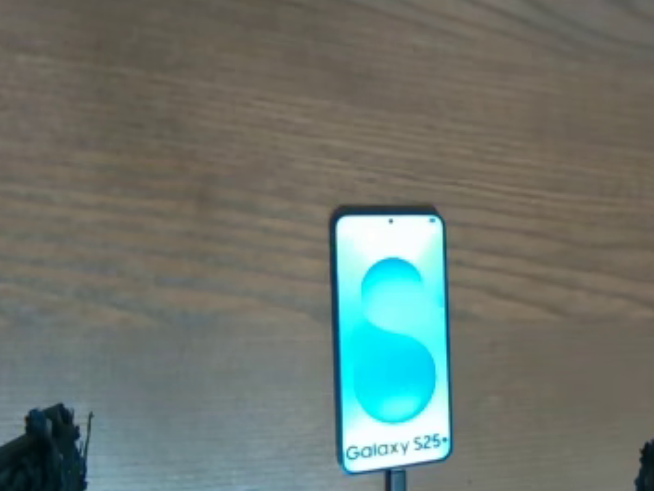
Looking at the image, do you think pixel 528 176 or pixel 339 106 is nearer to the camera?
pixel 339 106

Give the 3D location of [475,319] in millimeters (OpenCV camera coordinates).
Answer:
(99, 50, 397)

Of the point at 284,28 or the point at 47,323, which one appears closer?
the point at 47,323

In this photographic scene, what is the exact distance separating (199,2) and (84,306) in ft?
0.600

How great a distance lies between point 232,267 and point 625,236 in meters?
0.294

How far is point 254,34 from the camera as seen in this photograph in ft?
1.186

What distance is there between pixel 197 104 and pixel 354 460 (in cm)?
22.8

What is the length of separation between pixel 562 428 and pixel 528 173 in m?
0.182

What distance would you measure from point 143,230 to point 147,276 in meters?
0.026

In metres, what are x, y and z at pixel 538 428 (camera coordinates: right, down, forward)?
(0.147, 0.128, 0.408)

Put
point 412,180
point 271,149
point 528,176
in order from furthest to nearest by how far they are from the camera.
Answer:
point 528,176, point 412,180, point 271,149

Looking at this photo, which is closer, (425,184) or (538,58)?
(425,184)

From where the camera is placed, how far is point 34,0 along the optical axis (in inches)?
12.83

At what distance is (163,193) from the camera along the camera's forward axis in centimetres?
34.1

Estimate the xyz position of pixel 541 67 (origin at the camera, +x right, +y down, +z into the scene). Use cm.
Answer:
(15.4, -12.7, 42.5)

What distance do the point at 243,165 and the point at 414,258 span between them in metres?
0.118

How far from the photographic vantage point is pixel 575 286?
424 millimetres

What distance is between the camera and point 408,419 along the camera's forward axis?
0.370 metres

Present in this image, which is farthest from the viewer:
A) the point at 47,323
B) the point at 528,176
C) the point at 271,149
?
the point at 528,176

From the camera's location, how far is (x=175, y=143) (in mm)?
344

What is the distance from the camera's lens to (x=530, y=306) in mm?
411

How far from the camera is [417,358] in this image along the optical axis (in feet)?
1.224

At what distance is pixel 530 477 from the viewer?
404 millimetres
